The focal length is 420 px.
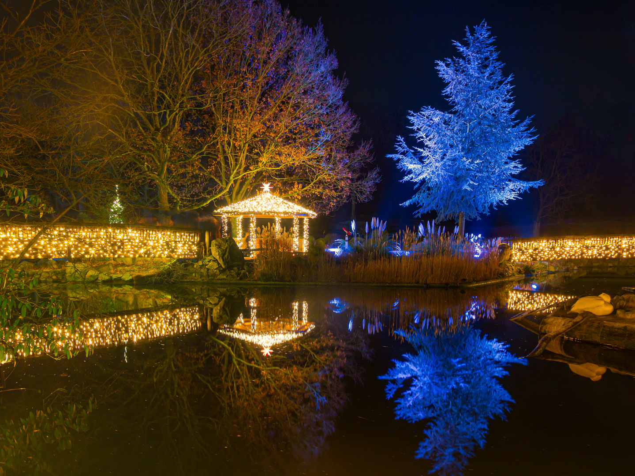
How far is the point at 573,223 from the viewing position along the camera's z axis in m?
34.7

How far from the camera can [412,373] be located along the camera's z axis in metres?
4.41

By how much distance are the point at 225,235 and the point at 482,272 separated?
10.6m

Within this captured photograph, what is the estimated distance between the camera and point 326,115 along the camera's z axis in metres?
19.2

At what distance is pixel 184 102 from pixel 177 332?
12391 mm

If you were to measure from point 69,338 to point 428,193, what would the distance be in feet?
66.7

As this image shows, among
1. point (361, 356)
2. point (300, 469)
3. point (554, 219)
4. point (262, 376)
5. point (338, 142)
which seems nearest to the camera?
point (300, 469)

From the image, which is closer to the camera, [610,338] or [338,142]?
[610,338]

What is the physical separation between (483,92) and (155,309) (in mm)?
19308

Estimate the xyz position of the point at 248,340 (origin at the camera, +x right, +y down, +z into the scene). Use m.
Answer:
(-0.91, 1.34, 5.53)

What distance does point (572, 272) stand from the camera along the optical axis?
52.6 feet

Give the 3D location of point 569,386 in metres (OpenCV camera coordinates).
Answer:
(2.40, 1.42, 4.10)

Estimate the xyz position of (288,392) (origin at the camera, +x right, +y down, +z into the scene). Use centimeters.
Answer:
(-27, 141, 386)

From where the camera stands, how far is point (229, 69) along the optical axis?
16.6 metres

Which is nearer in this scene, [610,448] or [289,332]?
[610,448]

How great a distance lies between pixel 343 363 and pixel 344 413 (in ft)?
4.15

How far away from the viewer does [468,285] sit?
38.0ft

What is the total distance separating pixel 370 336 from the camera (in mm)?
5916

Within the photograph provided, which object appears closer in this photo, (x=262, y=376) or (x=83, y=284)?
(x=262, y=376)

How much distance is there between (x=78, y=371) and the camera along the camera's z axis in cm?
436

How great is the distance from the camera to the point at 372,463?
107 inches

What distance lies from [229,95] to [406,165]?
381 inches

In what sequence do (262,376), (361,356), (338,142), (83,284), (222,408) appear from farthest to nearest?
(338,142) > (83,284) > (361,356) > (262,376) > (222,408)
